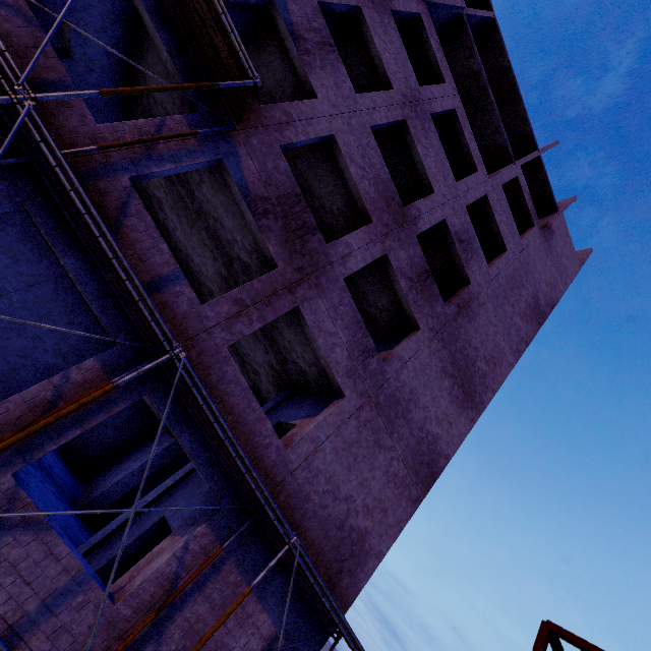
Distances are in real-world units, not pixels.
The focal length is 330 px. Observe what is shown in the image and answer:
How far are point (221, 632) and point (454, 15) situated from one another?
25.1 m

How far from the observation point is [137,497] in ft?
15.1

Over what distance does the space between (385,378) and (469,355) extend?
15.7ft

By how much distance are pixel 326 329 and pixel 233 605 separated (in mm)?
6010

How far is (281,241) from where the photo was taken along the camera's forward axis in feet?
28.0

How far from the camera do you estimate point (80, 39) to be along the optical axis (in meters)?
8.27

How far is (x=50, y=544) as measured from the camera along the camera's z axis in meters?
5.34

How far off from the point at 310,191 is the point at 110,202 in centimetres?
770

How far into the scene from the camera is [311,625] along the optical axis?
7797 millimetres

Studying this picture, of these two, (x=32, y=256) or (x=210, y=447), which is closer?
(x=210, y=447)

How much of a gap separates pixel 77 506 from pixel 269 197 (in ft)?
42.2

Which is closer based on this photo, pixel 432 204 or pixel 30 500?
pixel 30 500

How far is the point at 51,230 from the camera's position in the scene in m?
5.82

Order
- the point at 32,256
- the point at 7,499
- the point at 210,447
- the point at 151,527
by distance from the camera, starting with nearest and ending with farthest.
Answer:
the point at 7,499
the point at 210,447
the point at 151,527
the point at 32,256

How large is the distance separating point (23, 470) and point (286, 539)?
28.3 feet

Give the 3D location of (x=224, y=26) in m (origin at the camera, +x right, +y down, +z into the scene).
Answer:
(-2.06, -6.08, 6.63)

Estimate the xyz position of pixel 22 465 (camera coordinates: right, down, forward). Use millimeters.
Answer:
(-4895, 2263, 5266)

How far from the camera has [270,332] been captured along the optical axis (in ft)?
38.3

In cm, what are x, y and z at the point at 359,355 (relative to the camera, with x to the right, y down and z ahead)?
(101, 89, 962)

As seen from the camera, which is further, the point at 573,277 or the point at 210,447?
the point at 573,277

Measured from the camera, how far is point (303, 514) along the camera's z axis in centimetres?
801

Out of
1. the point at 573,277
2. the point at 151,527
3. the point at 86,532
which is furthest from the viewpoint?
the point at 573,277

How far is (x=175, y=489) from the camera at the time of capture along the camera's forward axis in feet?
31.9
